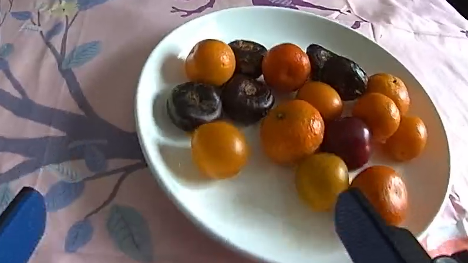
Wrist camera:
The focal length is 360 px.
Which is horizontally closer to the image's right edge, the dark fruit at (x=193, y=104) or the orange at (x=294, y=128)?
The orange.
Which direction should a lid resting on the orange at (x=294, y=128) be shifted in the image to cover the dark fruit at (x=193, y=104) instead, right or left?
Left.
